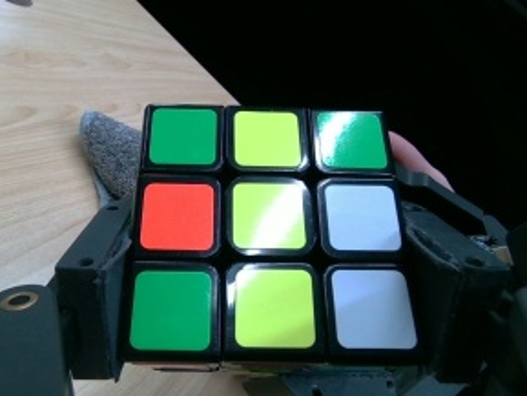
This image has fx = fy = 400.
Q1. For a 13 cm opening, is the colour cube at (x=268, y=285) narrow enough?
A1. yes

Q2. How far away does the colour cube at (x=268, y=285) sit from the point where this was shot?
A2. 0.085 m

